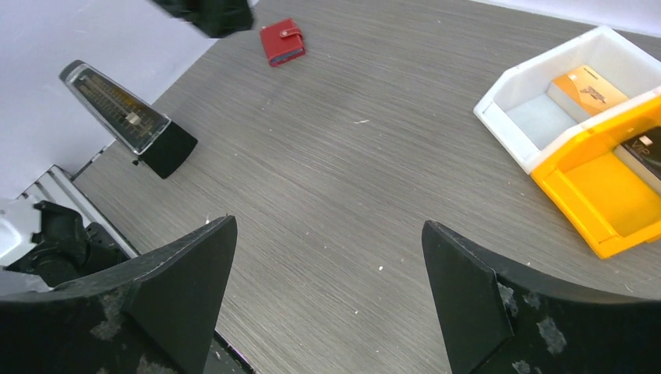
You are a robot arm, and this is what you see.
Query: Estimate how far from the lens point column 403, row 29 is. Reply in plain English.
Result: I'd estimate 62.9 centimetres.
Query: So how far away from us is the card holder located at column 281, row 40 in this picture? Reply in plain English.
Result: About 66.5 centimetres from the camera.
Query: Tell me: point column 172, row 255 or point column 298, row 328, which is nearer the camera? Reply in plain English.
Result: I'd say point column 172, row 255.
